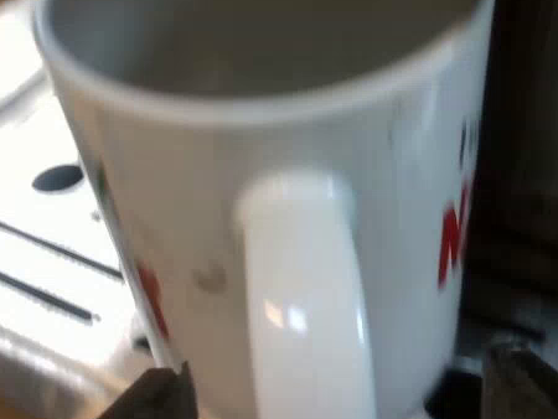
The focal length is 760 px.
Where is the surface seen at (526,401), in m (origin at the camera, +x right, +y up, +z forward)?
(0.032, -0.025, 0.095)

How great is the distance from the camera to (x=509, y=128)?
219 mm

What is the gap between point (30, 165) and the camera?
268 millimetres

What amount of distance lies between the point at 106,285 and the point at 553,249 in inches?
5.15

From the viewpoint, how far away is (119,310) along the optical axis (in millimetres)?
217

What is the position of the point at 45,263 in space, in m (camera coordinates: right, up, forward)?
(-0.070, -0.016, 0.233)

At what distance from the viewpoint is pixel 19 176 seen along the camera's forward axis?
264 millimetres

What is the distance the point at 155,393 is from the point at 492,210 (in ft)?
0.482

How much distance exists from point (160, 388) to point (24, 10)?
288 millimetres

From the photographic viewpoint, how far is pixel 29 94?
30.4 cm

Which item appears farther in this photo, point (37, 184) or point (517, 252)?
point (37, 184)

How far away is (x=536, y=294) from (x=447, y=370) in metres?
0.036

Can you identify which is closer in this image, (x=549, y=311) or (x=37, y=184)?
(x=549, y=311)

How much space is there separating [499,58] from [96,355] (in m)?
0.136

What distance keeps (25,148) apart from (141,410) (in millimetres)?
190

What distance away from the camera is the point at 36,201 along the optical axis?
254 mm

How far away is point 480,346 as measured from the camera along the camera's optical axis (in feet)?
0.639

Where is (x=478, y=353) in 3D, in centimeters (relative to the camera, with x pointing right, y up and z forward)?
(5.2, -3.8, 19.3)

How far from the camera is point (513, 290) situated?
20.7 cm

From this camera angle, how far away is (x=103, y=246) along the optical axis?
0.236 meters
